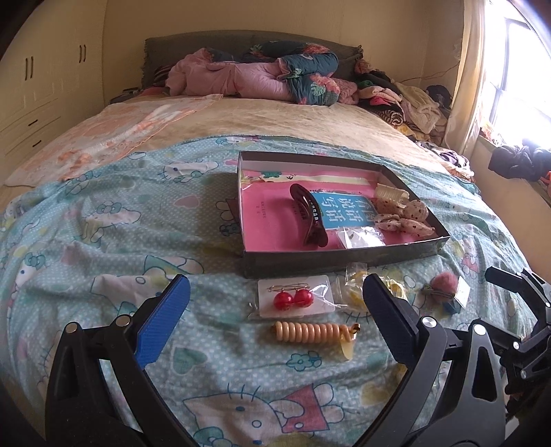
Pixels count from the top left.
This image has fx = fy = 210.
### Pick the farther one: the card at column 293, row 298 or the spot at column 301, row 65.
The spot at column 301, row 65.

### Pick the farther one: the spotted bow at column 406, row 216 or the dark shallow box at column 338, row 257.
The spotted bow.

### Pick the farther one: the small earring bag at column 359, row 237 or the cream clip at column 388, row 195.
The cream clip.

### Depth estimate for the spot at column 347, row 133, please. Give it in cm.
Approximately 69.9 centimeters.

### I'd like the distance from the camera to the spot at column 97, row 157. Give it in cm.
Approximately 39.8 centimeters.

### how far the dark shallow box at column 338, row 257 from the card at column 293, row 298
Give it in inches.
Approximately 2.5 inches.

